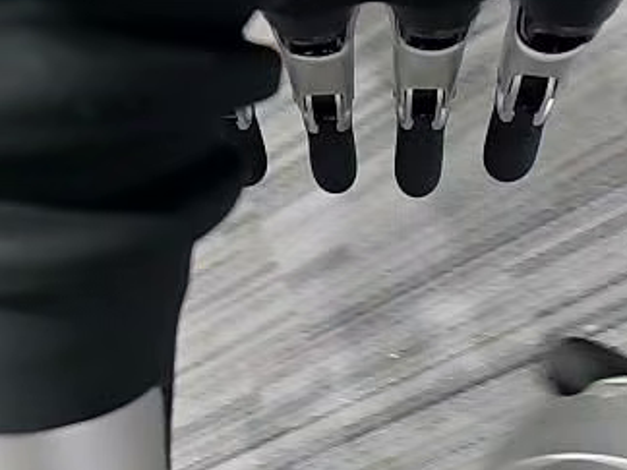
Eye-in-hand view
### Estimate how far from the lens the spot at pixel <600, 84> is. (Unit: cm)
Approximately 60.6 centimetres.

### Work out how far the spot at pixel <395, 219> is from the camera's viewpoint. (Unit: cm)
Its depth is about 68.2 centimetres.

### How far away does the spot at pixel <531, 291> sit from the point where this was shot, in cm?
Roughly 59.9 centimetres.

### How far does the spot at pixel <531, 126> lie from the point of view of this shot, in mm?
The depth is 172 millimetres.

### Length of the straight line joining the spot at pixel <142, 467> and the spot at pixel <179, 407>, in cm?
About 74.4 centimetres apart.

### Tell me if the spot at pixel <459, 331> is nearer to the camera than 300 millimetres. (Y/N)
N

